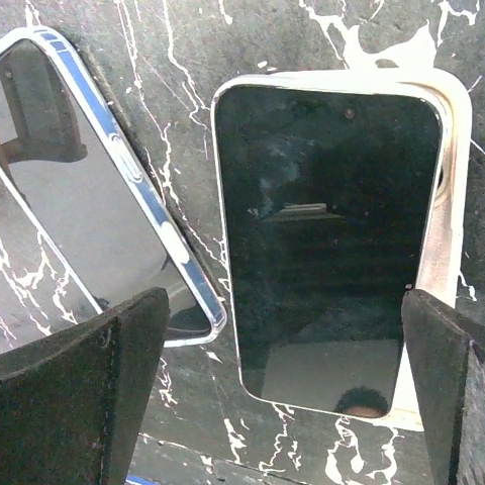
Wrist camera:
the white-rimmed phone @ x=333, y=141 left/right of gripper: Right.
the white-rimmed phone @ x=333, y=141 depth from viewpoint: 13.1 cm.
